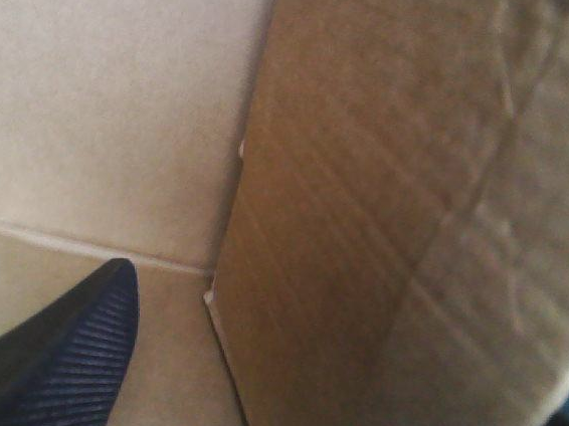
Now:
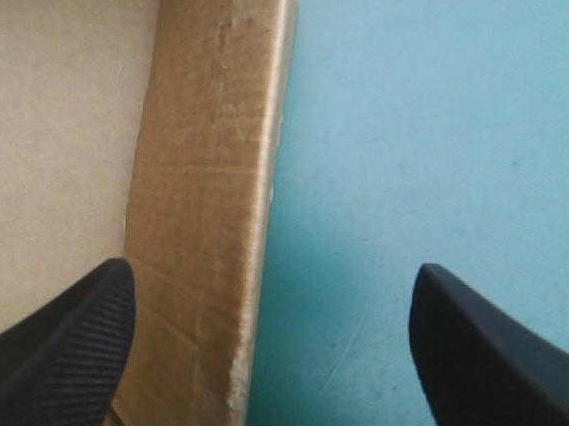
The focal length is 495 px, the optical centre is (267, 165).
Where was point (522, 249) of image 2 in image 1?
out of view
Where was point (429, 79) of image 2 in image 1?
out of view
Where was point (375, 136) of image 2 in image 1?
out of view
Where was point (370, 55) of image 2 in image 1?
out of view
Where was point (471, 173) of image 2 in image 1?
out of view
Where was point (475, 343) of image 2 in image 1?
on the gripper
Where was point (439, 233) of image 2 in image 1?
out of view
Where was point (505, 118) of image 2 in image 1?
out of view
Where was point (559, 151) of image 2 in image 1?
out of view
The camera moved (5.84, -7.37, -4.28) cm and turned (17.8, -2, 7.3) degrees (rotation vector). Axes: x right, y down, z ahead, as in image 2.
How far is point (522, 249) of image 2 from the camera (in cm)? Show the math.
Same point in image 1: out of view, so can't triangulate
Depth by eye ≈ 22.6 cm
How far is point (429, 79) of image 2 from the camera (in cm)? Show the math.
Same point in image 1: out of view, so can't triangulate
Depth by eye ≈ 23.9 cm
